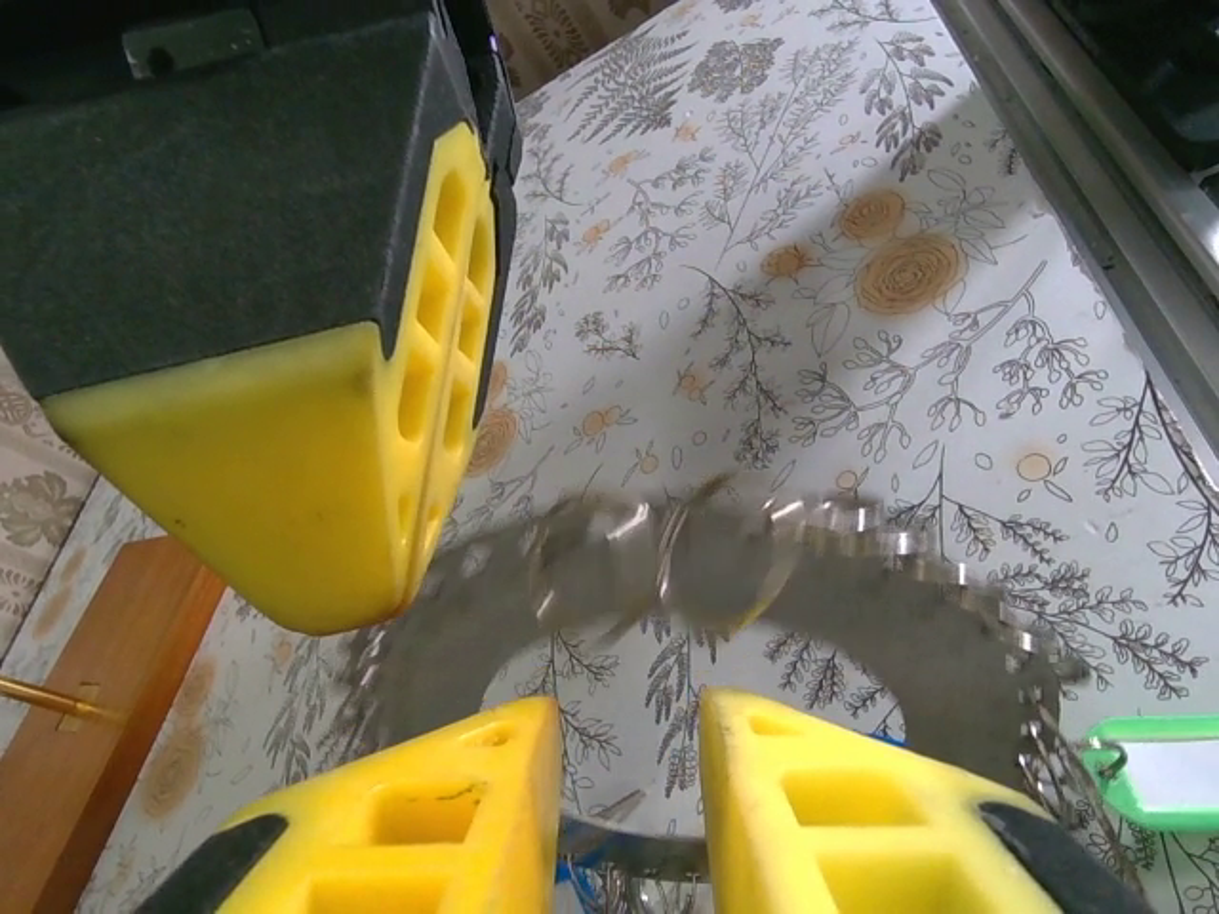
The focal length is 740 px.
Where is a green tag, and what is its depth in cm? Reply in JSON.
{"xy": [1153, 766], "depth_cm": 15.9}
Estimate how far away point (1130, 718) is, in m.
0.170
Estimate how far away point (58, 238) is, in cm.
7.3
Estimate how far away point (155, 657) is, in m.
0.389
